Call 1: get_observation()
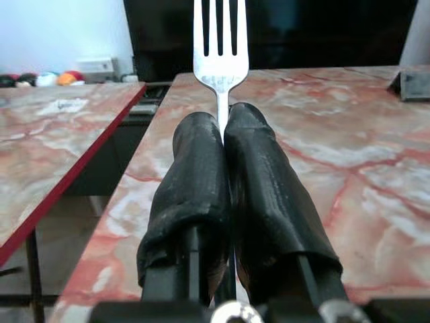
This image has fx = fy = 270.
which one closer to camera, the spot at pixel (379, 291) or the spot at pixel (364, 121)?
the spot at pixel (379, 291)

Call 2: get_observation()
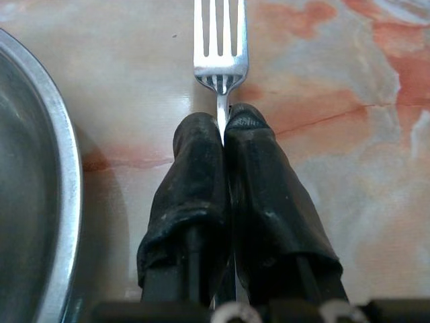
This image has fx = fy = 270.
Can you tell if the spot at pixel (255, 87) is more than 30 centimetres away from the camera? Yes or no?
no

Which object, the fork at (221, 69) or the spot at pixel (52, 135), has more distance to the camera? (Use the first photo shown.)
the spot at pixel (52, 135)

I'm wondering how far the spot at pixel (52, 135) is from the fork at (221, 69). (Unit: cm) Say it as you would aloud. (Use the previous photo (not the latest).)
fifty-two centimetres

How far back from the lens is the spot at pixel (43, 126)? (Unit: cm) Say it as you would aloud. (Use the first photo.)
fifty-seven centimetres

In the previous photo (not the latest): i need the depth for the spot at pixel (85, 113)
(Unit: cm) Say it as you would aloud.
sixty-three centimetres

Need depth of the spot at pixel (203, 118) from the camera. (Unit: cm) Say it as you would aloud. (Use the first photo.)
nine centimetres

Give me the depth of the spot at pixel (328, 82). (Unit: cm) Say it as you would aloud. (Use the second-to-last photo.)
seventy-two centimetres

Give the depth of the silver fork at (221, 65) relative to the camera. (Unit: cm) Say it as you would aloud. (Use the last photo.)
twelve centimetres

